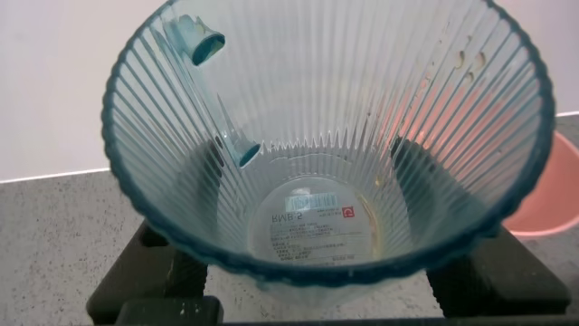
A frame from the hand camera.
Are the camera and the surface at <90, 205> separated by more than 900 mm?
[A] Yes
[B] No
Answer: [B] No
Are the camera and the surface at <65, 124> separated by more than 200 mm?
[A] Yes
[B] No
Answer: [A] Yes
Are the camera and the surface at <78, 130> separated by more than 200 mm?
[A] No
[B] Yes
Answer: [B] Yes
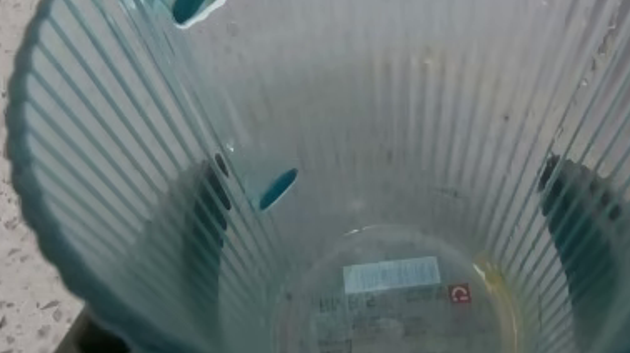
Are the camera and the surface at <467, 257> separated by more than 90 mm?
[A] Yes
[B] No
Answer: [A] Yes
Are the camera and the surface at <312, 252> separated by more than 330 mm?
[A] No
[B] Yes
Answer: [A] No
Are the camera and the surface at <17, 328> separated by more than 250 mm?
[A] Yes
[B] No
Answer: [B] No
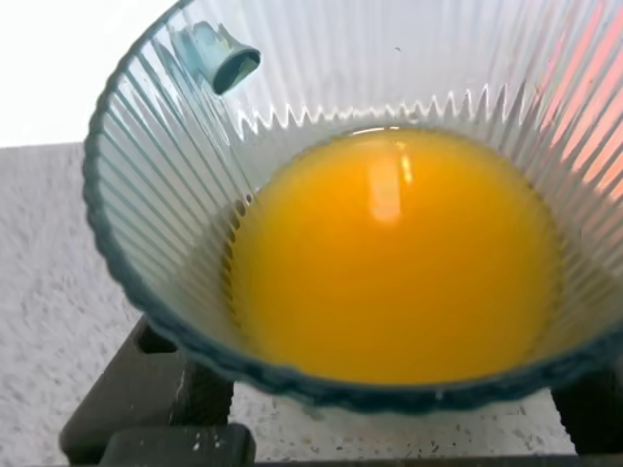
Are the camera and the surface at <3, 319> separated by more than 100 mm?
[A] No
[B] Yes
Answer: [B] Yes
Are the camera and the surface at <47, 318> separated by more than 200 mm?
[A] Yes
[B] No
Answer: [A] Yes
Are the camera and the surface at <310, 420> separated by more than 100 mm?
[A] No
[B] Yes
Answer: [B] Yes
